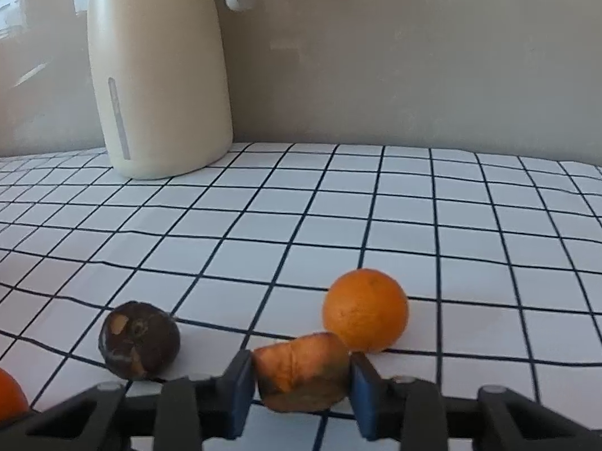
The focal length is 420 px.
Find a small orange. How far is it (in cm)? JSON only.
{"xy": [367, 307], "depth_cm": 17.5}
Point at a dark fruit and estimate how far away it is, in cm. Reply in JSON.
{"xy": [139, 342], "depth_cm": 17.6}
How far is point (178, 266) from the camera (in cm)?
26.1
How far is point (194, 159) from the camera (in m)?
0.374
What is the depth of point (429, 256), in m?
0.251
